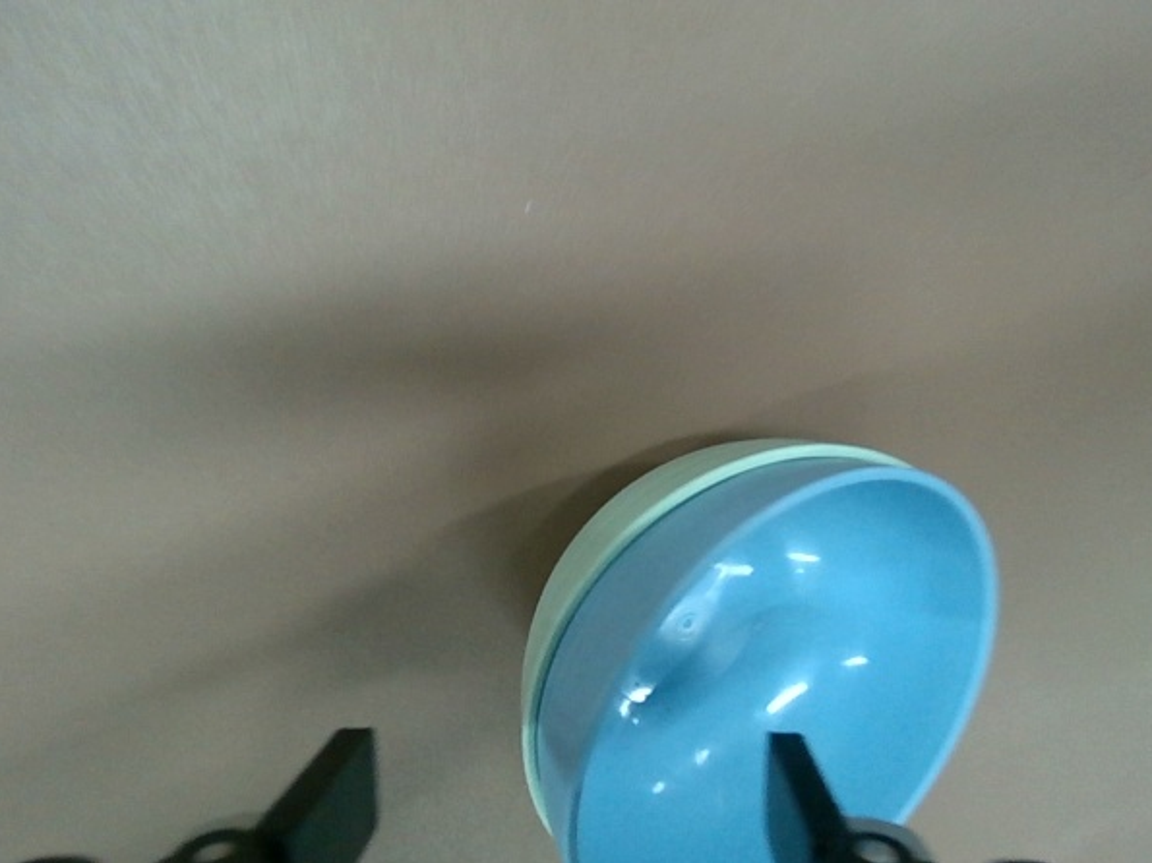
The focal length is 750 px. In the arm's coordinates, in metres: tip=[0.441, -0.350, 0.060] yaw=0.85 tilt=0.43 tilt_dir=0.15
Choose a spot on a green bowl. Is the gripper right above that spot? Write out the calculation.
Green bowl: pixel (570, 577)
Where the gripper would land: (572, 756)
Error right in the picture ≈ 0.013 m
Error up in the picture ≈ 0.022 m
Picture right, in the arm's axes = (cos(yaw), sin(yaw)) = (cos(0.85), sin(0.85)) = (0.660, 0.751)
Picture up, in the arm's axes = (-sin(yaw), cos(yaw)) = (-0.751, 0.660)
Move = error right · picture right + error up · picture up = 0.013 · (0.660, 0.751) + 0.022 · (-0.751, 0.660) = (-0.008, 0.024) m
Target = tip + move = (0.441, -0.350) + (-0.008, 0.024) = (0.433, -0.326) m
Distance to move = √((-0.008)² + 0.024²) = 0.025 m
Lined up (within 0.02 m)? 0.025 ≥ 0.02, so no
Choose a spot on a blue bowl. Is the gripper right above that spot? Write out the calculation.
Blue bowl: pixel (808, 676)
Where the gripper would land: (572, 756)
Error right in the picture ≈ 0.087 m
Error up in the picture ≈ -0.028 m, ignoring height (the point only appears above the landing spot because of the viewpoint)
Picture right, in the arm's axes = (cos(yaw), sin(yaw)) = (cos(0.85), sin(0.85)) = (0.660, 0.751)
Picture up, in the arm's axes = (-sin(yaw), cos(yaw)) = (-0.751, 0.660)
Move = error right · picture right + error up · picture up = 0.087 · (0.660, 0.751) + (-0.028) · (-0.751, 0.660) = (0.078, 0.047) m
Target = tip + move = (0.441, -0.350) + (0.078, 0.047) = (0.519, -0.303) m
Distance to move = √(0.078² + 0.047²) = 0.091 m
Lined up (within 0.02 m)? 0.091 ≥ 0.02, so no
